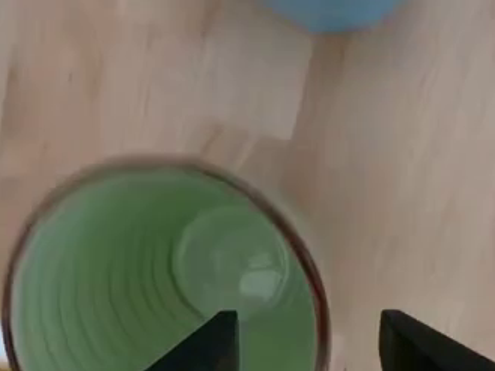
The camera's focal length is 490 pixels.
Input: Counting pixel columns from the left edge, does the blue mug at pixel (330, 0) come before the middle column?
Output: no
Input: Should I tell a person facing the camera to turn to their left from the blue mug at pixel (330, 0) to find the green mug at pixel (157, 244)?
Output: no
